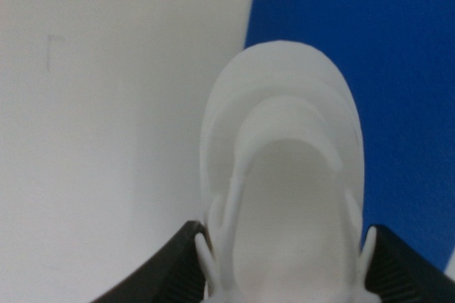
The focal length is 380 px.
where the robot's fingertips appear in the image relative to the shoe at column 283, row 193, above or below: below
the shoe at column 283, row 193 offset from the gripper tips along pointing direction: 0.5 in
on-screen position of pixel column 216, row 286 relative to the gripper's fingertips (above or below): below
